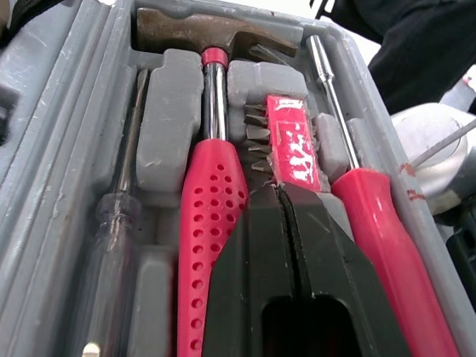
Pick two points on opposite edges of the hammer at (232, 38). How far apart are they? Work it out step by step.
Actual span ≈ 7.2 cm
Opposite edges: (136, 28), (294, 45)
Apparent span = √((294 - 136)² + (45 - 28)²) = 159 px
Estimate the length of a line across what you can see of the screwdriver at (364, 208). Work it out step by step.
Actual span ≈ 1.6 cm
Opposite edges: (348, 217), (390, 197)
Apparent span = √((390 - 348)² + (217 - 197)²) = 47 px
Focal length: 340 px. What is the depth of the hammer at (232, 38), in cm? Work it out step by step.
Depth = focal length · actual span / apparent span = 340 · 7.2 / 159 = 15.4 cm
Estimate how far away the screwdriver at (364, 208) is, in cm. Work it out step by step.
Depth = focal length · actual span / apparent span = 340 · 1.6 / 47 = 11.6 cm
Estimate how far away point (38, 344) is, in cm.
6.6
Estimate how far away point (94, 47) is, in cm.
11.7
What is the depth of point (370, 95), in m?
0.147
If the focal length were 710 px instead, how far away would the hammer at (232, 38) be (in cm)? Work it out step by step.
Depth = focal length · actual span / apparent span = 710 · 7.2 / 159 = 32.2 cm
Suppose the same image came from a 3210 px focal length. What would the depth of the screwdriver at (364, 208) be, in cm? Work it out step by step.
Depth = focal length · actual span / apparent span = 3210 · 1.6 / 47 = 109.3 cm
